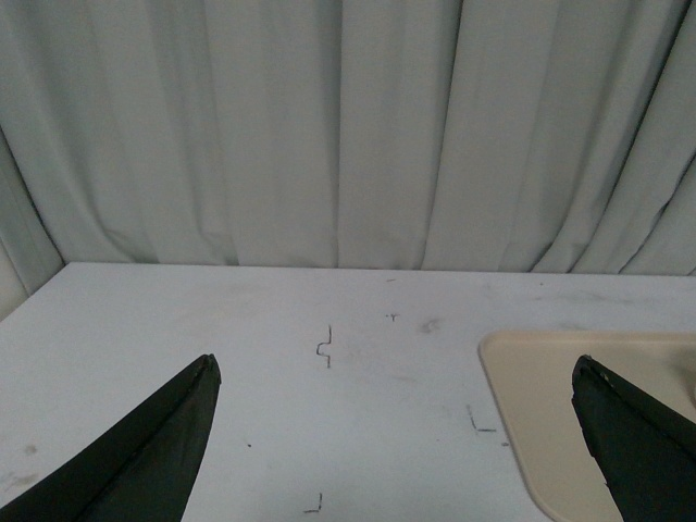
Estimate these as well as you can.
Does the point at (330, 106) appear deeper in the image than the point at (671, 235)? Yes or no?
No.

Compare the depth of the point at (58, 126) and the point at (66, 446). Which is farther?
The point at (58, 126) is the more distant one.

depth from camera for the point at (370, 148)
Its depth is about 505 mm.

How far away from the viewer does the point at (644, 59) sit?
Looks like 448 mm.

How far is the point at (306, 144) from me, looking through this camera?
It's 508 mm away.

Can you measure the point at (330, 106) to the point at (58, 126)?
It comes to 318 mm.

